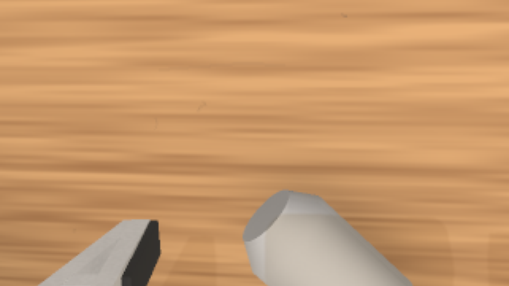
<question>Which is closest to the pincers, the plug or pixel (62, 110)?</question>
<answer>plug</answer>
